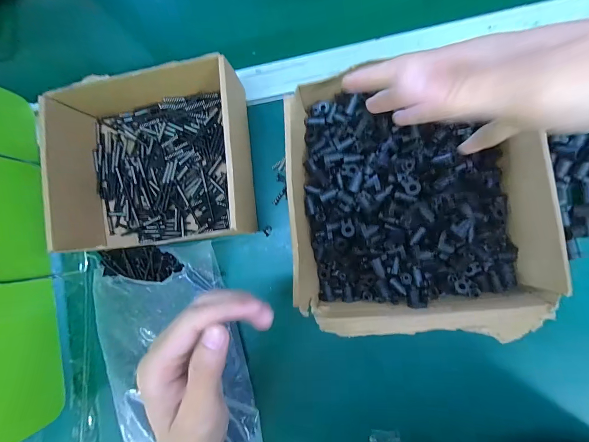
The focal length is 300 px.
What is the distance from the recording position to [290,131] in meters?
0.277

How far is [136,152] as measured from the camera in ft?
1.219

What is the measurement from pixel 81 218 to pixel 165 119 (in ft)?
0.496

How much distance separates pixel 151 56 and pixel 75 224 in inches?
27.79

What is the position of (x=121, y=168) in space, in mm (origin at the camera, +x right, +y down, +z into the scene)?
(-212, -64, 373)

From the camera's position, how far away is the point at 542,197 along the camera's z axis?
0.799 ft

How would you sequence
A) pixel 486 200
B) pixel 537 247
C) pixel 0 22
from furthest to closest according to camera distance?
pixel 0 22 > pixel 486 200 > pixel 537 247

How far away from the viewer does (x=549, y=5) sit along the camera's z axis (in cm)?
30.0

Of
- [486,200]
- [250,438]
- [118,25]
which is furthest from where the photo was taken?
[118,25]

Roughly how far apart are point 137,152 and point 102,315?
0.644ft

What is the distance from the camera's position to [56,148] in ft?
1.095

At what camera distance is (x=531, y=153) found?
0.813 feet

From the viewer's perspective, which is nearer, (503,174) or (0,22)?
(503,174)

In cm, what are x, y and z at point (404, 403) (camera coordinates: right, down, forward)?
(12.1, 20.1, 33.5)

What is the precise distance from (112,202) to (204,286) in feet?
0.546

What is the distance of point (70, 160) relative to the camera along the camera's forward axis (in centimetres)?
34.8

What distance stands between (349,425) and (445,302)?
184mm

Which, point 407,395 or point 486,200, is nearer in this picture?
point 486,200

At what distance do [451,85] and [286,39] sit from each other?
99.3cm

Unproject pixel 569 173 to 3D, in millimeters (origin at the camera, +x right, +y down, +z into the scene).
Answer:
(260, -45, 288)

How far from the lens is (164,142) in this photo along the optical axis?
360 millimetres

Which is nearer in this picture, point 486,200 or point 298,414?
point 486,200

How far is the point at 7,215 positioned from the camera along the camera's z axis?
0.348m
